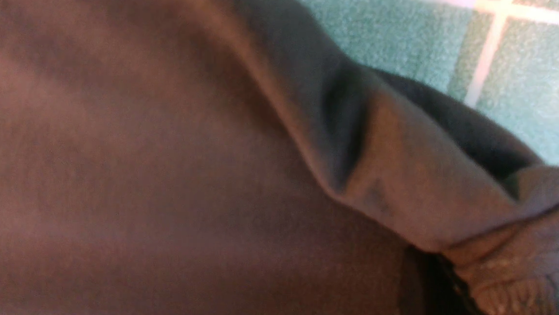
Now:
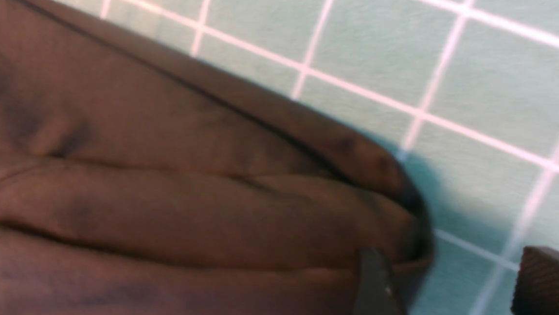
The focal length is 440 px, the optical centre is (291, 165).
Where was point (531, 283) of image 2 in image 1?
on the gripper
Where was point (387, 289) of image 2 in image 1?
on the gripper
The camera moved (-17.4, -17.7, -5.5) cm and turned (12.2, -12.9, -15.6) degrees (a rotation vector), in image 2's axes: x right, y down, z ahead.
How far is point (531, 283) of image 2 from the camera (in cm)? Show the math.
Match in image 1: it moves with the camera, so can't triangulate
Estimated depth: about 10.2 cm
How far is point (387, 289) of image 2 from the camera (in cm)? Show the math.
Match in image 1: it moves with the camera, so can't triangulate
Estimated depth: about 9.0 cm
